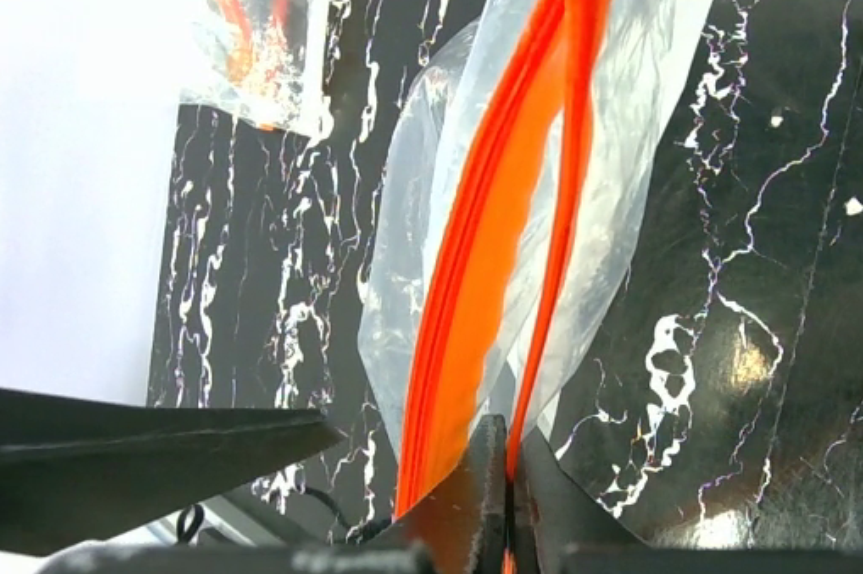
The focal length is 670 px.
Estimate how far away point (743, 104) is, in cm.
28.0
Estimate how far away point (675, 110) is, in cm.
29.9
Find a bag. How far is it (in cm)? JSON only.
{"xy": [260, 26], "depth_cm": 45.7}
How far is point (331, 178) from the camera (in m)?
0.46
